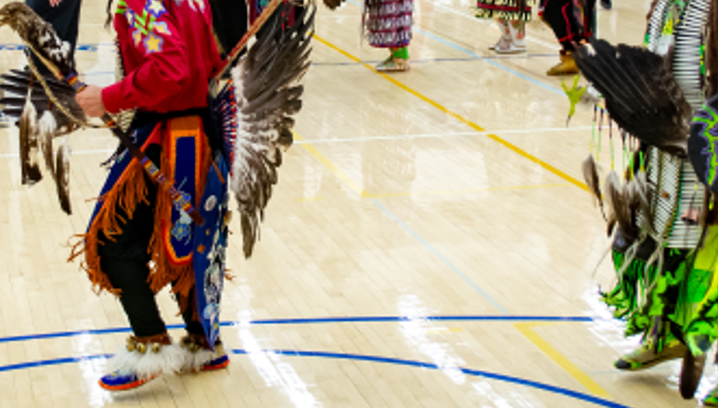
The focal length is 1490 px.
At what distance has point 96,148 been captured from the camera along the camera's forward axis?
7667mm

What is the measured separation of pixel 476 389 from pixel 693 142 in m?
0.97

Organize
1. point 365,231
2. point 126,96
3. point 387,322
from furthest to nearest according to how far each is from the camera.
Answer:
point 365,231 → point 387,322 → point 126,96

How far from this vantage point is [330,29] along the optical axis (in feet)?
39.7

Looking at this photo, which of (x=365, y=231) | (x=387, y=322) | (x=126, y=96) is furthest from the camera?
(x=365, y=231)

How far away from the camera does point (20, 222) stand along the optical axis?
6200 millimetres

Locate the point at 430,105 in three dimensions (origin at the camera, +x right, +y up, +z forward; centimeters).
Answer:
(42, 58, 871)

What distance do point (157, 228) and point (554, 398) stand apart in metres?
1.23

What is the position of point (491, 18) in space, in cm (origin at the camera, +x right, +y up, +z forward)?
(96, 134, 1078)

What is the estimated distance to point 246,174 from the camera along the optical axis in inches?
165

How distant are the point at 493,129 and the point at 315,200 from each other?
1.79m

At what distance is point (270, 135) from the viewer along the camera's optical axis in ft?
13.8

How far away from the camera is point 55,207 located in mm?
6480

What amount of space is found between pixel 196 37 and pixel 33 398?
117 centimetres

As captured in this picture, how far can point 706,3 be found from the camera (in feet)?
13.1

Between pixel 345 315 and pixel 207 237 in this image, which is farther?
pixel 345 315

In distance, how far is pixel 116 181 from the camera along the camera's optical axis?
4066mm

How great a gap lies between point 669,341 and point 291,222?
226cm

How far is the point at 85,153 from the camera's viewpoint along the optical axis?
7.56 m

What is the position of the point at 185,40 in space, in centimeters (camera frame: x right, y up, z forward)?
(-46, 44, 393)

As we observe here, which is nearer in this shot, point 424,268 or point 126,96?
point 126,96

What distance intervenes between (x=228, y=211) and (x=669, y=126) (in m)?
1.25
